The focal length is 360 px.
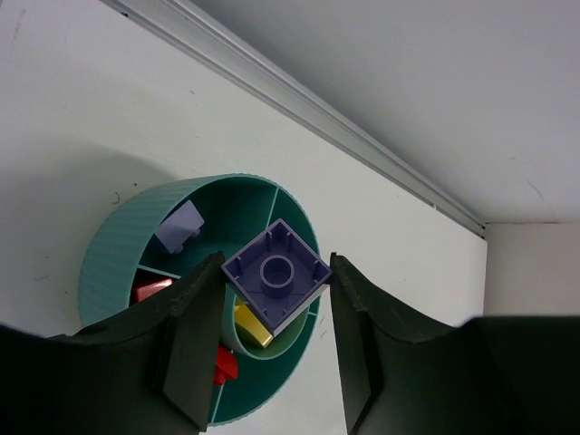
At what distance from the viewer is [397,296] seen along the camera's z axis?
22.82 inches

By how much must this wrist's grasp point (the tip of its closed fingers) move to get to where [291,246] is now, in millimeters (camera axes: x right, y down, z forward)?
(6, -7, -4)

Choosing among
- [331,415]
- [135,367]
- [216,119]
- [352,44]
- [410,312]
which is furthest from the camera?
[331,415]

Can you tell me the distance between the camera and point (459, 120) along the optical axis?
1.559 feet

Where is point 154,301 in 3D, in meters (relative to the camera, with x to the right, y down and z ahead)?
(-0.036, 0.022, 0.093)

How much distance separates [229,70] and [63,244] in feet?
0.69

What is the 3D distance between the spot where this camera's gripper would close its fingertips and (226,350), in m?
0.08

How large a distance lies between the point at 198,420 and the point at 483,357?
91mm

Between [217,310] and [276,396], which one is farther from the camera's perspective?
[276,396]

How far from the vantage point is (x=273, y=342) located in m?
0.21

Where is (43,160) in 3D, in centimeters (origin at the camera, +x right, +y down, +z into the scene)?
(-15.3, -3.5, 21.5)

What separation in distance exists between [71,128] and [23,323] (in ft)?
0.40

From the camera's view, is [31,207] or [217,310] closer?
[217,310]

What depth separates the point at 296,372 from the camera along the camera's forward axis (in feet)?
1.29

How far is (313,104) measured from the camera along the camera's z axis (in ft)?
1.44

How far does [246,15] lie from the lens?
333mm

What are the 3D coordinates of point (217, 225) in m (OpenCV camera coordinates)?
(-0.056, 0.005, 0.262)

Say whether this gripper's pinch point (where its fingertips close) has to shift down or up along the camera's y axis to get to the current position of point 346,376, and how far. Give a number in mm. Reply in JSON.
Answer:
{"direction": "down", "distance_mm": 27}

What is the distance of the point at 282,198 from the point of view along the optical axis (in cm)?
24.4

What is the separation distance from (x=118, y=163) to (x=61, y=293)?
0.304 ft

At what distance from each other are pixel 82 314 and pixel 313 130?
1.046 feet

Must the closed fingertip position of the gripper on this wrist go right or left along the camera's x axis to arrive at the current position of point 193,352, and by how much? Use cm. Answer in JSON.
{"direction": "left", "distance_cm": 2.0}

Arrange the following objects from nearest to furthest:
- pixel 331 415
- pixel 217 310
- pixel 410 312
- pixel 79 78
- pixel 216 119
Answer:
pixel 410 312 → pixel 217 310 → pixel 79 78 → pixel 216 119 → pixel 331 415

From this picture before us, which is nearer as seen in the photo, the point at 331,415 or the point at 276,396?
the point at 276,396

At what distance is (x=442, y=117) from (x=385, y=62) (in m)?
0.15

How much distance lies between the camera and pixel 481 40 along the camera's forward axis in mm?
322

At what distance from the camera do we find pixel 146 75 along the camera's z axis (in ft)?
0.86
